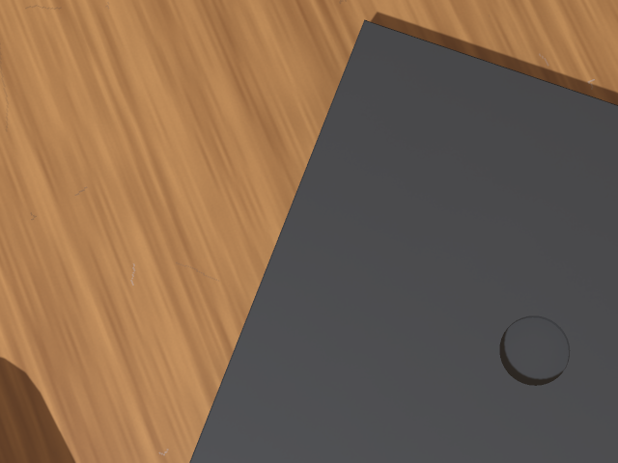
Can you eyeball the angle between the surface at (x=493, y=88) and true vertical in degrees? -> 90
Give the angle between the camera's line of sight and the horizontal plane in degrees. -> 76
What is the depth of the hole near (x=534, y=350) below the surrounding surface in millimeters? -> 4
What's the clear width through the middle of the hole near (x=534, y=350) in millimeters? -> 23
